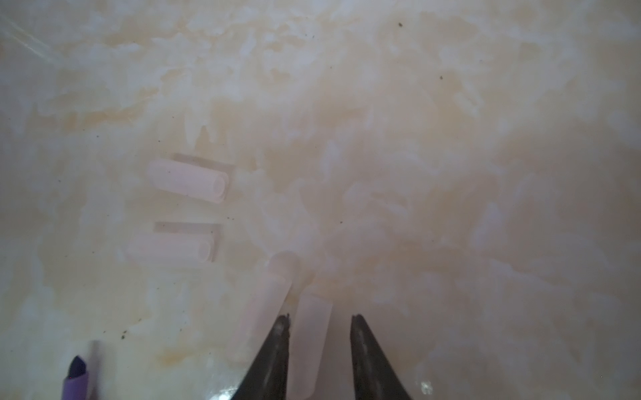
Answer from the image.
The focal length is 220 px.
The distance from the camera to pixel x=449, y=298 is 4.1 inches.
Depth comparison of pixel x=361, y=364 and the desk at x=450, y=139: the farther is the desk at x=450, y=139.
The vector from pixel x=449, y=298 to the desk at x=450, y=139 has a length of 2.9 inches.
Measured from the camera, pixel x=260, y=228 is 4.6 inches away.
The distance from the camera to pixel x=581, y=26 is 4.9 inches.
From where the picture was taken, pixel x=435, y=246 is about 4.3 inches away.
